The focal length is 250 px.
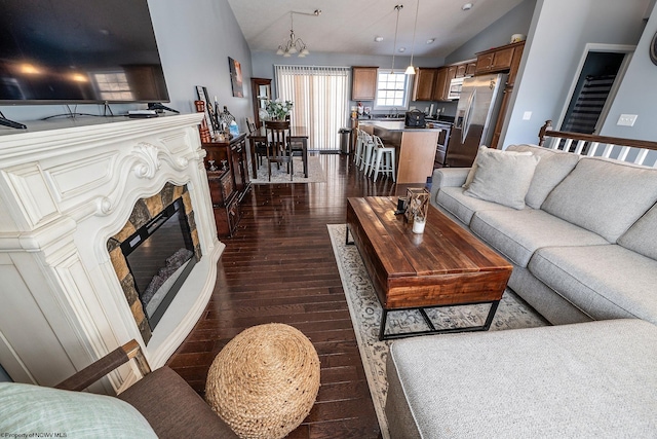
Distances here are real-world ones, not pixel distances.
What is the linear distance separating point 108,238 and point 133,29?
4.09ft

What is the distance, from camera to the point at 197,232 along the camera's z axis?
6.95ft

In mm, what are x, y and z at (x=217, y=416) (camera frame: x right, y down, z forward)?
(-348, 615, 788)

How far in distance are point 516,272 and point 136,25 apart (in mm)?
2896

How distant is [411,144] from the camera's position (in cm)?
432

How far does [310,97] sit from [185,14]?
15.2ft

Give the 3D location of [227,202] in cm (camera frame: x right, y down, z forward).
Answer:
(-106, -18, 263)

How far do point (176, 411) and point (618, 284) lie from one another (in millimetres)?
2009

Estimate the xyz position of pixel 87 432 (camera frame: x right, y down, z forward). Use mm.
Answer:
(-441, 390, 463)

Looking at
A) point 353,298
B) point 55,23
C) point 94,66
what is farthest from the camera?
point 353,298

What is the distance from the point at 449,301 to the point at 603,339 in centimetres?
58

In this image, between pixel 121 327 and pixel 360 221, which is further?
pixel 360 221

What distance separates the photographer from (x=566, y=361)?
871mm

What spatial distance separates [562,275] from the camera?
4.74ft

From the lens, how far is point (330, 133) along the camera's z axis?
23.9 ft

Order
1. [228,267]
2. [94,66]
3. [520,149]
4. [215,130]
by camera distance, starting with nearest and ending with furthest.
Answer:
[94,66], [228,267], [520,149], [215,130]

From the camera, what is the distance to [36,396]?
0.48 meters

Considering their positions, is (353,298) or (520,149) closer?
(353,298)

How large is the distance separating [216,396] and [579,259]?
2023 millimetres

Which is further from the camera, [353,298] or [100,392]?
[353,298]

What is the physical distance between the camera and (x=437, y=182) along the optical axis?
9.07 feet

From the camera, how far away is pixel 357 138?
6.06 metres

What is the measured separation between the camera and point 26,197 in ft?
2.47
